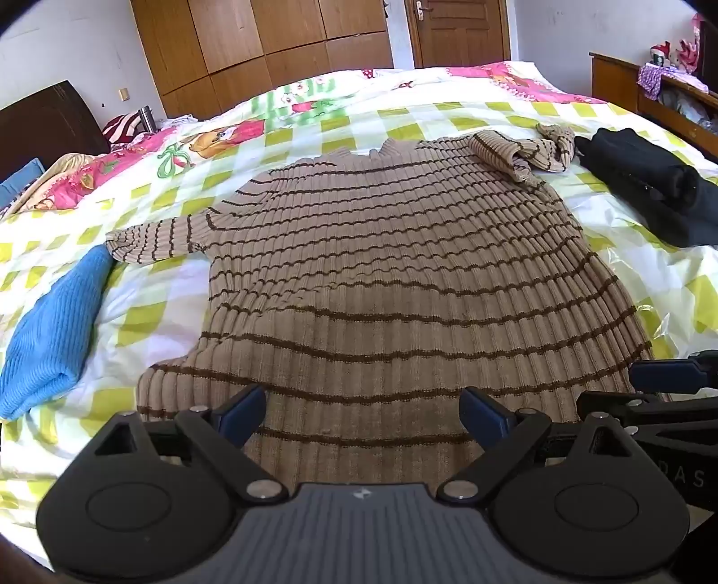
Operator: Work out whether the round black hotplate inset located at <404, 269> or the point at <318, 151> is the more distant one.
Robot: I'd need a view that shows the round black hotplate inset, and this one doesn't.
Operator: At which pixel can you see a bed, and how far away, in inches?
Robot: <404, 121>, 20.4 inches
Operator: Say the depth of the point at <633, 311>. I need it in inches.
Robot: Depth: 7.0 inches.
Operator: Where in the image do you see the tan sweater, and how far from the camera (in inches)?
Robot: <382, 251>, 11.4 inches
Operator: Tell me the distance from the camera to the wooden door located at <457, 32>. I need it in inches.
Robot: About 77.9 inches.
